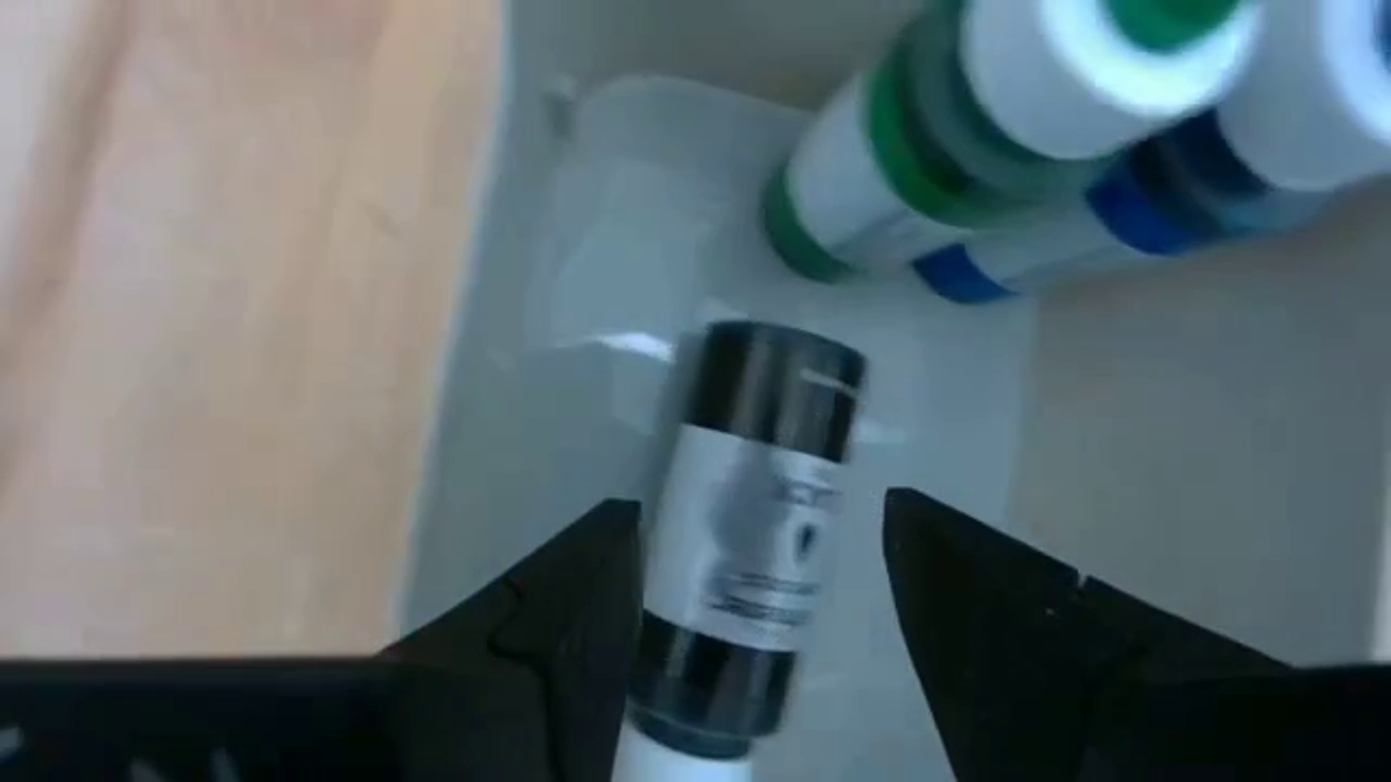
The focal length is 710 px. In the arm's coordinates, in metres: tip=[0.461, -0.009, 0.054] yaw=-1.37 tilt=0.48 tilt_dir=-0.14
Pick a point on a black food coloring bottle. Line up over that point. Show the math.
Black food coloring bottle: pixel (759, 533)
Spot straight below the gripper: (746, 508)
Error right in the picture ≈ 0.002 m
Error up in the picture ≈ -0.005 m
Picture right, in the arm's axes = (cos(yaw), sin(yaw)) = (cos(-1.37), sin(-1.37)) = (0.199, -0.980)
Picture up, in the arm's axes = (-sin(yaw), cos(yaw)) = (0.980, 0.199)
Move = error right × picture right + error up × picture up = 0.002 × (0.199, -0.980) + (-0.005) × (0.980, 0.199) = (-0.005, -0.003) m
Target = tip + move = (0.461, -0.009) + (-0.005, -0.003) = (0.456, -0.012) m
Length of the move = √((-0.005)² + (-0.003)²) = 0.006 m
Already lined up (within 0.02 m)? 0.006 < 0.02, so yes
